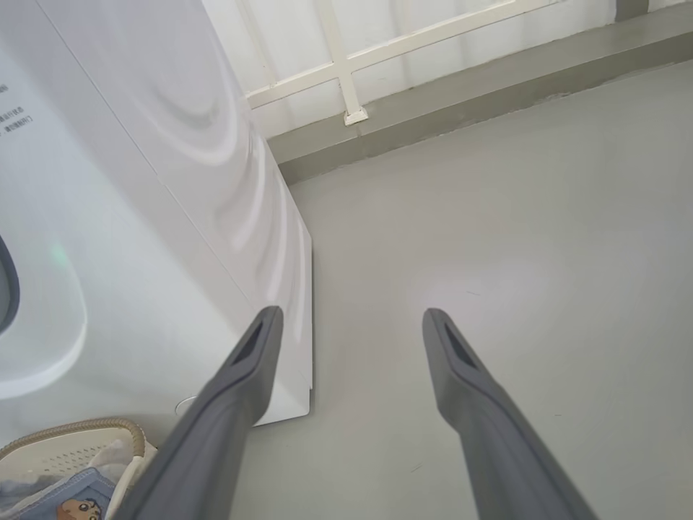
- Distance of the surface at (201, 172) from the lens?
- roughly 36.0 cm
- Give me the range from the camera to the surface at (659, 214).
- roughly 53.9 cm
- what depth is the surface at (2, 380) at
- roughly 39.5 cm
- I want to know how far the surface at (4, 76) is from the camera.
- roughly 19.3 cm
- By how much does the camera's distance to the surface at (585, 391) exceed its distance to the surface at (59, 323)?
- roughly 5.4 cm
